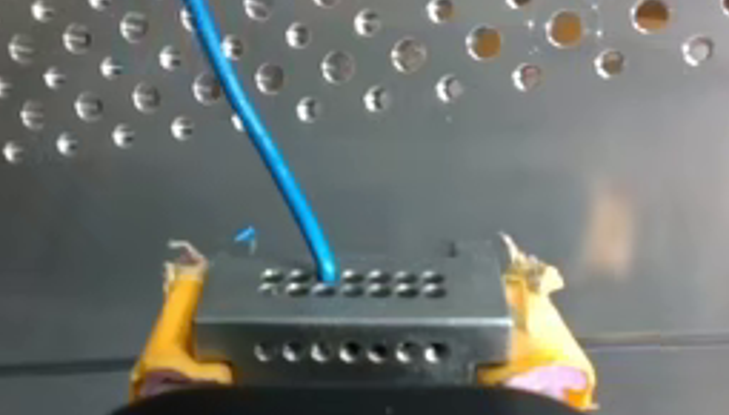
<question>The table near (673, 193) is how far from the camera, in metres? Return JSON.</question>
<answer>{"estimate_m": 0.213}</answer>
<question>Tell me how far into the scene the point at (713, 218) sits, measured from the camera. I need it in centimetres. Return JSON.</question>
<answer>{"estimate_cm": 21.1}</answer>
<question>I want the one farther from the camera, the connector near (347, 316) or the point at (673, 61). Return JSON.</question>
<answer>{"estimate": "point at (673, 61)"}</answer>
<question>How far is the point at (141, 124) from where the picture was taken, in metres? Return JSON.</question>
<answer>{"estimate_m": 0.254}</answer>
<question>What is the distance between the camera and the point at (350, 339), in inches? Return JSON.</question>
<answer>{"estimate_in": 4.5}</answer>
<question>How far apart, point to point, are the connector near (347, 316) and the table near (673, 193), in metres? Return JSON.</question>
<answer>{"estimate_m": 0.128}</answer>
